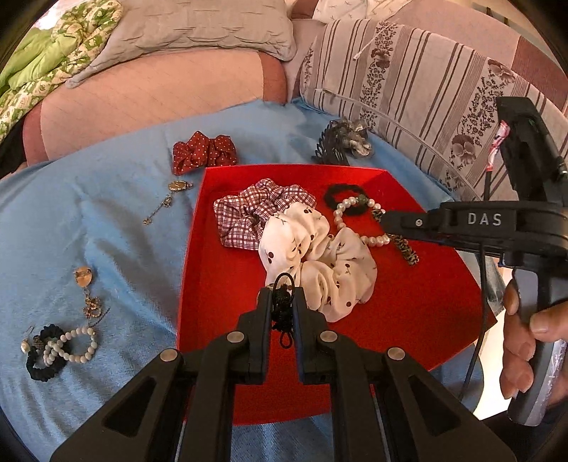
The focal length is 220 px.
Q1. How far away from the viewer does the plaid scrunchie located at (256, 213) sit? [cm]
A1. 18.9 cm.

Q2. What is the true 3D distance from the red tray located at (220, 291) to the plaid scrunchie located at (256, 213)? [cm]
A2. 7.3 cm.

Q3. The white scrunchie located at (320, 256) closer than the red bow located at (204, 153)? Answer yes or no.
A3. Yes.

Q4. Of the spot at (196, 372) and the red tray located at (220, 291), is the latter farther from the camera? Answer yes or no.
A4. Yes.

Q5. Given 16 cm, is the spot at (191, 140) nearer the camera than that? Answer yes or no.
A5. No.

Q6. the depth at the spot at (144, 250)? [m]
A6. 0.175 m.

